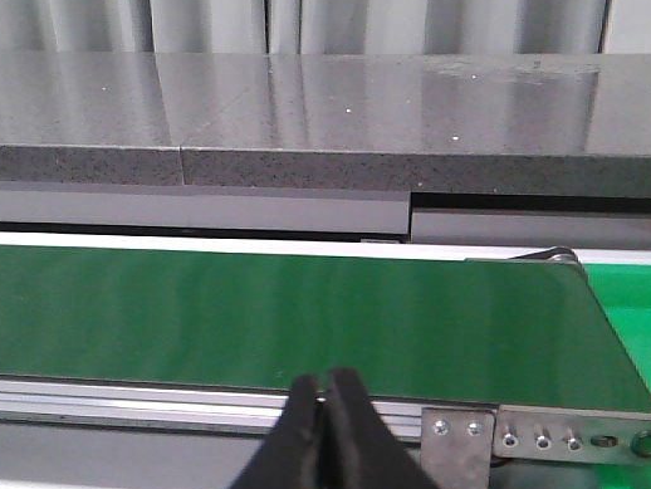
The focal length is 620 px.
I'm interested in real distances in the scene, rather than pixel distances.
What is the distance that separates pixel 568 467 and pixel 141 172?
1.460ft

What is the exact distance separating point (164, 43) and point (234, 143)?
66.0 cm

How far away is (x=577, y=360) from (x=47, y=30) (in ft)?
3.88

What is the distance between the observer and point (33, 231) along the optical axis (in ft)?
2.15

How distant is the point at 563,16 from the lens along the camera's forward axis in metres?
1.07

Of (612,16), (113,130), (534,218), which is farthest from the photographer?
(612,16)

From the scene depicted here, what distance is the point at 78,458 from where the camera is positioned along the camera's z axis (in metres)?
0.36

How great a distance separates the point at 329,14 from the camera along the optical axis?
1.11 m

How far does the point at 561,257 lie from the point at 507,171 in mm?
152

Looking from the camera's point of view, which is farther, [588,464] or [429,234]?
[429,234]

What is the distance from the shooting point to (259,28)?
112.4cm

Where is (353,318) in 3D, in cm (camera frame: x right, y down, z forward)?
(1.6, 4.3, 35.8)

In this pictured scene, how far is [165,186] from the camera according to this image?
607mm

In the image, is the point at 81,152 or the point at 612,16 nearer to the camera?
the point at 81,152

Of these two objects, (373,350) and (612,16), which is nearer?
(373,350)

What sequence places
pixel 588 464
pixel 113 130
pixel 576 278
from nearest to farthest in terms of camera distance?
pixel 588 464, pixel 576 278, pixel 113 130

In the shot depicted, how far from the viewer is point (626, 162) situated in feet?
1.79

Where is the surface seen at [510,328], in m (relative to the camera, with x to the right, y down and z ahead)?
(0.103, 0.047, 0.347)

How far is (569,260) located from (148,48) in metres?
0.98

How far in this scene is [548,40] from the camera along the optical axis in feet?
3.60

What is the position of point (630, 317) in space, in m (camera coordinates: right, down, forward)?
(0.233, 0.056, 0.478)

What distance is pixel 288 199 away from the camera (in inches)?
23.88

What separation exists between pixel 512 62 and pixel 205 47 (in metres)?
0.56
